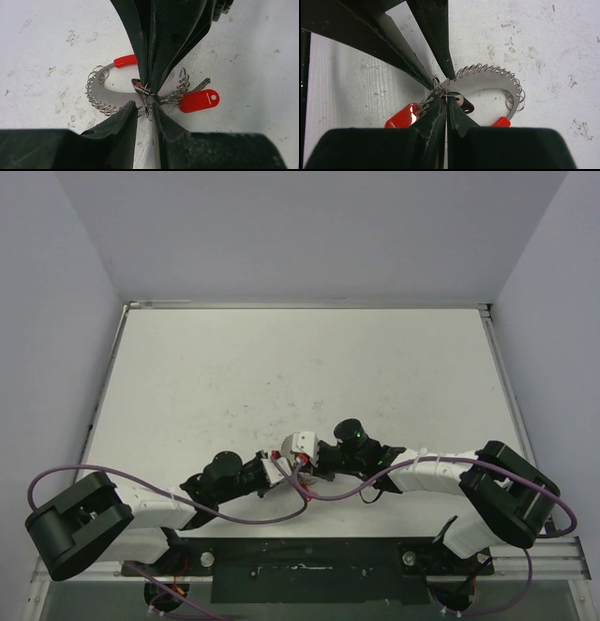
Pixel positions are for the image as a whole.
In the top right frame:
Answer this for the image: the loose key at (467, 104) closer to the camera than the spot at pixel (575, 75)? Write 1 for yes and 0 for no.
1
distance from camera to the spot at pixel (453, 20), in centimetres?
21.4
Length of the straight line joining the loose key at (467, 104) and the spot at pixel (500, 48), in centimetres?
10.5
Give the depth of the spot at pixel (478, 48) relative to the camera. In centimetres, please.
21.3
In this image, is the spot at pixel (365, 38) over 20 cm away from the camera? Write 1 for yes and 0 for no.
0
